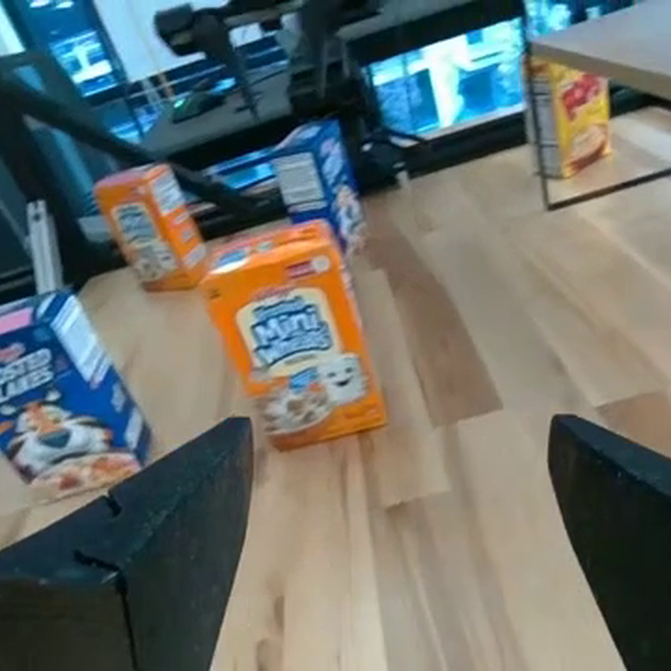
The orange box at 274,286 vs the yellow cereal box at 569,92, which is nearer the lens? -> orange box
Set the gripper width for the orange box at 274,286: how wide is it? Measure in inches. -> 3.0
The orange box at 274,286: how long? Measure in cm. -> 12.6
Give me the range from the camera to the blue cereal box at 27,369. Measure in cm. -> 34.5
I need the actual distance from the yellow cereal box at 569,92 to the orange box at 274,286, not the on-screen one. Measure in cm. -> 39.5
